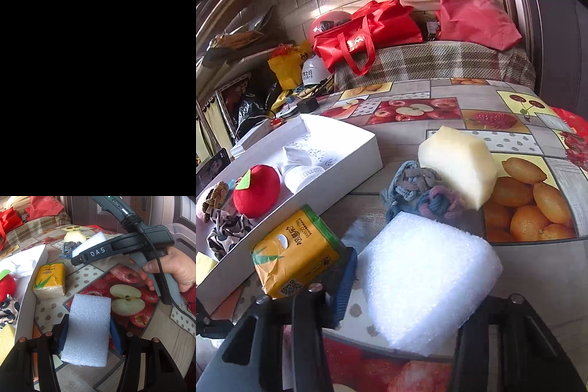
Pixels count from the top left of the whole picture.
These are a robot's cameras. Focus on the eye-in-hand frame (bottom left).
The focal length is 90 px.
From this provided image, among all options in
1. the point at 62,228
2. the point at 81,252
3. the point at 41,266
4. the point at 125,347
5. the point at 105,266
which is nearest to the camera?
the point at 125,347

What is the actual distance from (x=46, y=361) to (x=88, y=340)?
0.056 metres

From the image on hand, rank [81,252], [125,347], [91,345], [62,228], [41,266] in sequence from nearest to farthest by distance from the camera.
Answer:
[125,347]
[91,345]
[81,252]
[41,266]
[62,228]

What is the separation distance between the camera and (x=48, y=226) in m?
0.488

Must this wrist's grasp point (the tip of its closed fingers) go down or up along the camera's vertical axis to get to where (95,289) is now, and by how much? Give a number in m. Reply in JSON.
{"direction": "up", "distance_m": 0.044}

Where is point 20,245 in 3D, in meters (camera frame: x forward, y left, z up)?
(0.340, 0.436, 0.290)

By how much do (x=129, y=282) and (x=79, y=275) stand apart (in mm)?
100

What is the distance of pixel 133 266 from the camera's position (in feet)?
0.692

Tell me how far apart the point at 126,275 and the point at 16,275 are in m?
0.246

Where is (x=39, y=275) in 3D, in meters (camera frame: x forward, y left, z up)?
(0.134, 0.100, 0.032)

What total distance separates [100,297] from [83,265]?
0.363 ft

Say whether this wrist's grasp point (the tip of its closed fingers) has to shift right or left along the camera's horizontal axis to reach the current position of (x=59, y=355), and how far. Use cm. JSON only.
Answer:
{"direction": "left", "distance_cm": 3.3}

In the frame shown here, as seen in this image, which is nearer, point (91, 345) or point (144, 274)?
point (91, 345)

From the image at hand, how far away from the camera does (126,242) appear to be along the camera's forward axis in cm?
8.2

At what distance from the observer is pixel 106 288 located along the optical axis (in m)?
0.161

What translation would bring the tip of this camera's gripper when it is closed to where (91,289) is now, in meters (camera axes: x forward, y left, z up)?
(0.029, -0.002, 0.043)

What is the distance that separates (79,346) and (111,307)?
0.247 ft

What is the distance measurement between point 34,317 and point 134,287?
0.598 ft

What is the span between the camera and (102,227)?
0.670 metres

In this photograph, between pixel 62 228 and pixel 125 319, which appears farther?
pixel 62 228

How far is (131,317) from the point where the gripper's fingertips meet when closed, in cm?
6.3

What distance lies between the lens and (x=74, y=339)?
9.1 cm

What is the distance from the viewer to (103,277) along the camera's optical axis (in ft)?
0.593

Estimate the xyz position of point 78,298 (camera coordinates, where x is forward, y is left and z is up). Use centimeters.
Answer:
(12.0, 2.6, -0.6)

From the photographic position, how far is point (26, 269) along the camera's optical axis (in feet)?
0.490

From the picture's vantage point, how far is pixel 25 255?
197mm

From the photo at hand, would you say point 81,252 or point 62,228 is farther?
point 62,228
